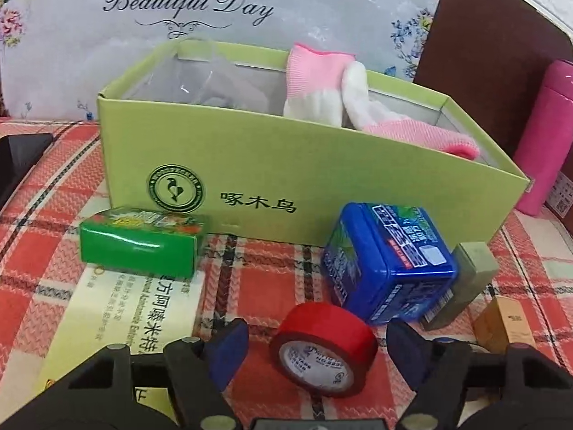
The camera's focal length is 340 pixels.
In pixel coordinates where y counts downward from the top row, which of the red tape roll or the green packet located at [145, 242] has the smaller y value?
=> the green packet
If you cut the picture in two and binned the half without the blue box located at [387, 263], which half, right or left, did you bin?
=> left
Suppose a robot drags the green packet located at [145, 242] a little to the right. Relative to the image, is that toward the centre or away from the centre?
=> toward the centre
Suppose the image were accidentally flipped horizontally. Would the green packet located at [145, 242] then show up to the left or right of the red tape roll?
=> right
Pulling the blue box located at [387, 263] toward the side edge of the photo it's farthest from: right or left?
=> left
